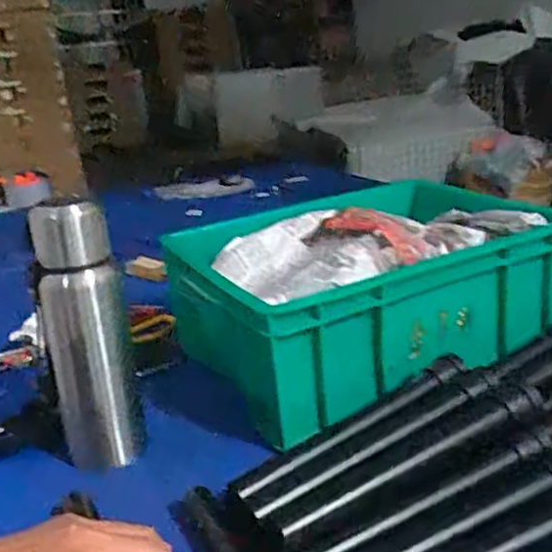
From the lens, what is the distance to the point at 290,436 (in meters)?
0.587

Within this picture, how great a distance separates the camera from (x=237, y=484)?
0.498 m

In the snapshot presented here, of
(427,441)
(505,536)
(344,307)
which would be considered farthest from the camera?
(344,307)

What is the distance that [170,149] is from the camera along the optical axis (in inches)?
40.70

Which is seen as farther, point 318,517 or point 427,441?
point 427,441

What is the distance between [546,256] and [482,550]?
1.126 ft

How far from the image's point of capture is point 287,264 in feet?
2.498

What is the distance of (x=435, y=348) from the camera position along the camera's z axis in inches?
25.20

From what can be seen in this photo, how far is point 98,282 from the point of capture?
1.820ft

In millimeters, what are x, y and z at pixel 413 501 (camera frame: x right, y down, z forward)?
(101, 164, 478)

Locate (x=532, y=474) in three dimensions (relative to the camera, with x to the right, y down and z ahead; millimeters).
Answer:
(197, 151, 498)

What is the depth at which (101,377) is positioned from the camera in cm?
58.0

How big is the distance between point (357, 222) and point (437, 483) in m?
0.351

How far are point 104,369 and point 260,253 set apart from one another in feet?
0.856

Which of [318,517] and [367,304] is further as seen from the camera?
[367,304]

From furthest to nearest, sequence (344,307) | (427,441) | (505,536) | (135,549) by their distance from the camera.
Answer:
1. (344,307)
2. (427,441)
3. (505,536)
4. (135,549)

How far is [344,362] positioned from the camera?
1.950 feet

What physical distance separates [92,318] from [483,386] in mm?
346

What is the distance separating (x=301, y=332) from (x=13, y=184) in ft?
4.280

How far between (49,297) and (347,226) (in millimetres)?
365

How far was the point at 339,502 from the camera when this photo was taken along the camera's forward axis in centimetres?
47.0

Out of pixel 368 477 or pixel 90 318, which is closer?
pixel 368 477

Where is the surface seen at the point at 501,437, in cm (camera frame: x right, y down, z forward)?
(18.2, 13.0, 52.4)
